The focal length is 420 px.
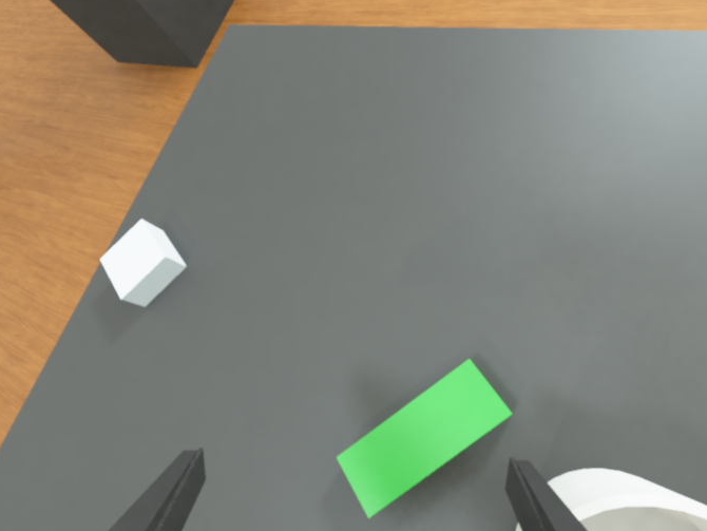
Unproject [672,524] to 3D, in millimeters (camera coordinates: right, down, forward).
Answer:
(132, 107, 173)

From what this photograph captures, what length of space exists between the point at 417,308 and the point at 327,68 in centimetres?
21.3

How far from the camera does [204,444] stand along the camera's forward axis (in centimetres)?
26.3

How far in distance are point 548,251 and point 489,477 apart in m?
0.12

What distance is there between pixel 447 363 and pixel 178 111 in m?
2.02

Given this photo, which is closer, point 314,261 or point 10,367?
point 314,261

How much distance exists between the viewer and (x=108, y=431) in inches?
11.44

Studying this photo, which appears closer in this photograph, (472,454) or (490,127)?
(472,454)

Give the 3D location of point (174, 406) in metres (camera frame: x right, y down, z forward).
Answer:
(-0.117, 0.093, 0.279)

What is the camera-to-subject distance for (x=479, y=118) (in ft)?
0.90

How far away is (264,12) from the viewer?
6.369 feet

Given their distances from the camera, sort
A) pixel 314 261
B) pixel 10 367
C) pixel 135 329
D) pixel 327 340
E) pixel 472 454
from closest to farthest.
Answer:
1. pixel 472 454
2. pixel 327 340
3. pixel 314 261
4. pixel 135 329
5. pixel 10 367

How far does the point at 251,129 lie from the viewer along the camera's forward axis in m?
0.34

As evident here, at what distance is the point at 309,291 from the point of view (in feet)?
0.90

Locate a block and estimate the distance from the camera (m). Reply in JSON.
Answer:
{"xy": [422, 437], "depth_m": 0.204}

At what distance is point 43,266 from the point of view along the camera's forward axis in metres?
1.86

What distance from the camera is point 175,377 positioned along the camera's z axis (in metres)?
0.29

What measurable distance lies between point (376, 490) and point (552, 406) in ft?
0.31
